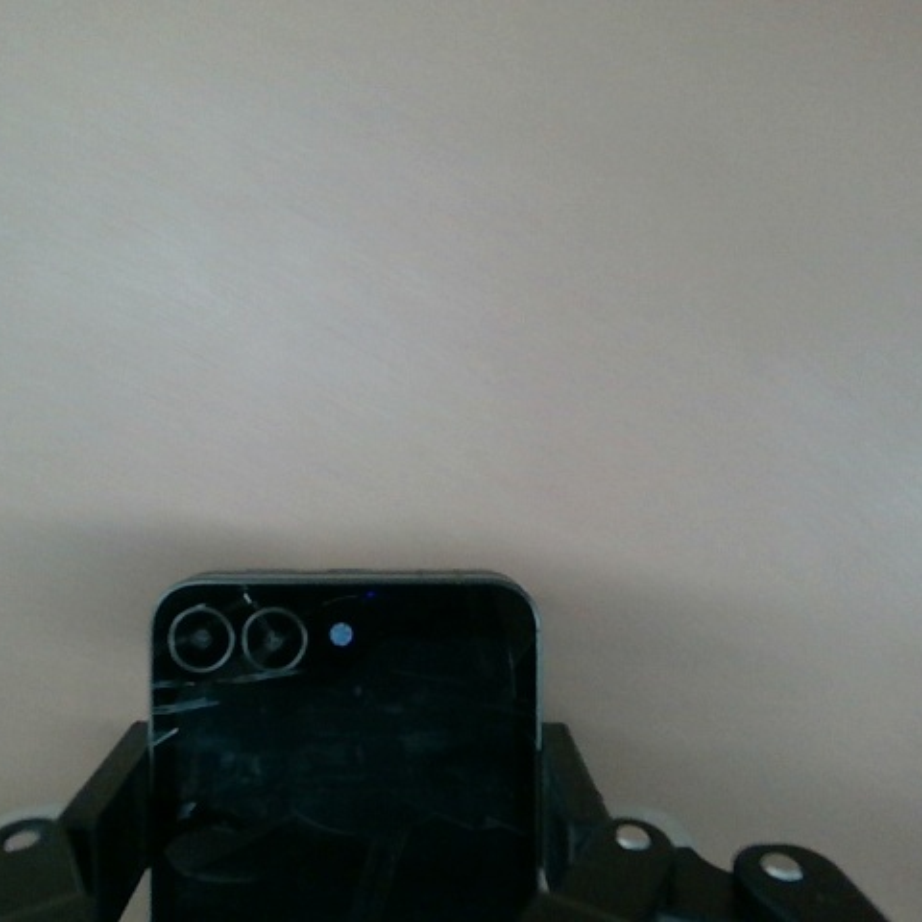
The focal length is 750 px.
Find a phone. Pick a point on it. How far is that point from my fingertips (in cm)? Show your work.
Where the fingertips would meet: pixel (349, 751), depth: about 16.4 cm
Phone: pixel (344, 719), depth: about 13.2 cm
Ahead = object depth - fingertip depth = 13.2 - 16.4 = -3.2 cm
Right of the fingertips: about 0.1 cm
Down from the fingertips: about -1.8 cm
Straight-line distance = sqrt(ahead^2 + right^2 + down^2) = sqrt((-3.2)^2 + 0.1^2 + (-1.8)^2) = 3.7 cm
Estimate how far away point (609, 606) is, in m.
0.22
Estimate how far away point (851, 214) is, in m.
0.22
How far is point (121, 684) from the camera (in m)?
0.21
